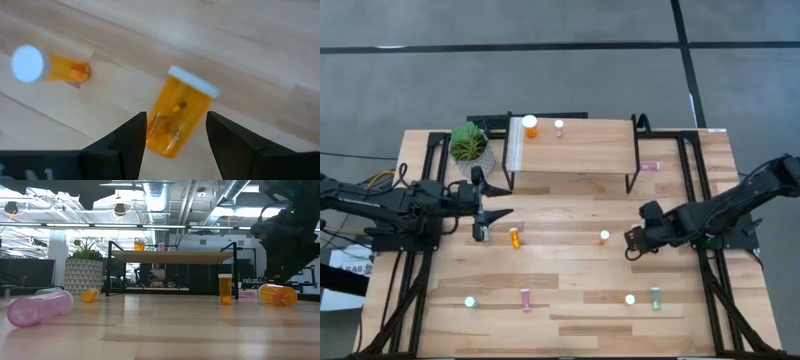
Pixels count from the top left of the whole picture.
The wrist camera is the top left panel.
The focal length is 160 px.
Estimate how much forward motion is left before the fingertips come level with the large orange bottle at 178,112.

Around 0.026 meters to go.

